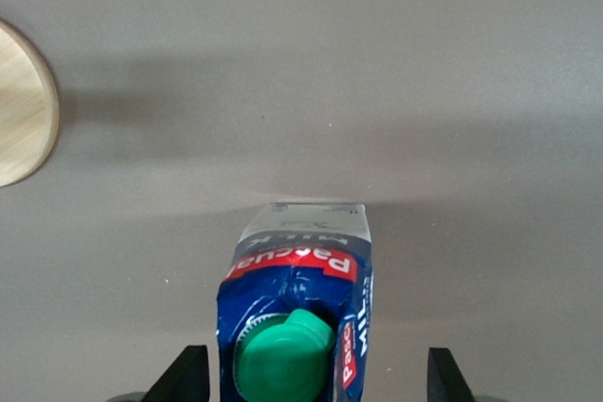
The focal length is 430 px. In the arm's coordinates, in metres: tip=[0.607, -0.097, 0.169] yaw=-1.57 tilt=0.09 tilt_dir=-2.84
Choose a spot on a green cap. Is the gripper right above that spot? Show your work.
Green cap: pixel (282, 359)
Spot straight below the gripper: (317, 377)
Error right in the image ≈ -0.010 m
Error up in the image ≈ 0.019 m
Image right, in the arm's axes = (cos(yaw), sin(yaw)) = (cos(-1.57), sin(-1.57)) = (0.001, -1.000)
Image up, in the arm's axes = (-sin(yaw), cos(yaw)) = (1.000, 0.001)
Move = error right × image right + error up × image up = -0.010 × (0.001, -1.000) + 0.019 × (1.000, 0.001) = (0.019, 0.010) m
Target = tip + move = (0.607, -0.097) + (0.019, 0.010) = (0.626, -0.087) m
Distance to move = √(0.019² + 0.010²) = 0.021 m
Lined up (within 0.02 m)? 0.021 ≥ 0.02, so no
